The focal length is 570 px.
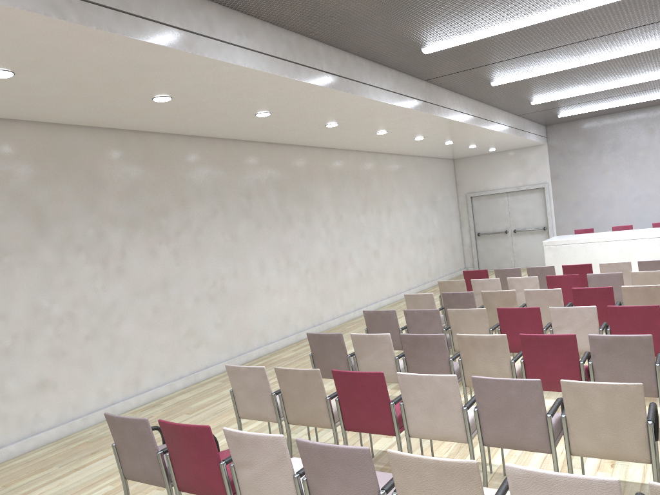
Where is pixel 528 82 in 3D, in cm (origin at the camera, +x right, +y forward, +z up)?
(341, 983, 284)

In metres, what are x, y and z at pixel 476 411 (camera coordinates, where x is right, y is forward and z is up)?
(0.98, 3.83, -1.10)

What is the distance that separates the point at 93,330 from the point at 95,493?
2.44 m

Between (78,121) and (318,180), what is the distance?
17.3 feet

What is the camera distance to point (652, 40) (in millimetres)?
7980

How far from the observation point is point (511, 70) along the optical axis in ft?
28.8

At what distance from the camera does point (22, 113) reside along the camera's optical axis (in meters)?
5.92

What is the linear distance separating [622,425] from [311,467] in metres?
1.85

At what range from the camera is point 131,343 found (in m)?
7.21

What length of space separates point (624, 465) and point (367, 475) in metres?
2.41

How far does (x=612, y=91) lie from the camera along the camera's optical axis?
38.3ft

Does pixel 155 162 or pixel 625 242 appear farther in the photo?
pixel 625 242

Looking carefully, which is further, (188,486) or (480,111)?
(480,111)

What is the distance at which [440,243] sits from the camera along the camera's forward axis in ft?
52.9

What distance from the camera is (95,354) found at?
677 centimetres

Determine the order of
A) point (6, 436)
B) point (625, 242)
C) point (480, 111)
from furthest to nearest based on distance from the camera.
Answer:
point (625, 242)
point (480, 111)
point (6, 436)

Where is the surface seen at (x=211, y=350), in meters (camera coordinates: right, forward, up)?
(-1.73, 8.37, -1.51)

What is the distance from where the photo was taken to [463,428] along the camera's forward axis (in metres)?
3.93

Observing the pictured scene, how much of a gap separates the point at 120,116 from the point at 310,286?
16.6 feet

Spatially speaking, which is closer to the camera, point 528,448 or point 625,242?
point 528,448

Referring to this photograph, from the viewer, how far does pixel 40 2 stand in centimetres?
357

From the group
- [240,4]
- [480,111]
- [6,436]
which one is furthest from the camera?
[480,111]

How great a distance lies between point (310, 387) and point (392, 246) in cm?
931
